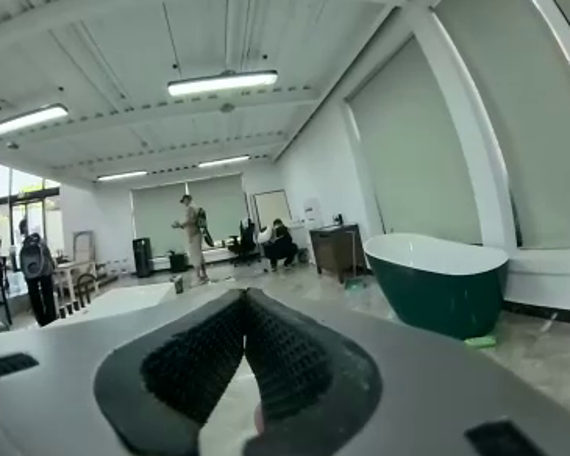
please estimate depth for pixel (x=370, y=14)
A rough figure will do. around 6 feet
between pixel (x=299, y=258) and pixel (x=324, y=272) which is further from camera pixel (x=299, y=258)
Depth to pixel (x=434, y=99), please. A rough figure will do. around 6 feet
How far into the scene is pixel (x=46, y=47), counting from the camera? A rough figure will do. around 3 feet
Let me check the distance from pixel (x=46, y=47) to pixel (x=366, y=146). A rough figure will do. around 13 feet
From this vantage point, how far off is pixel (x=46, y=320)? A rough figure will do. around 8 feet
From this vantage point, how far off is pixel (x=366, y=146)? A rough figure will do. around 10 feet
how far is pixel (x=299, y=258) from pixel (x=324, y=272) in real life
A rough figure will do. around 5 feet
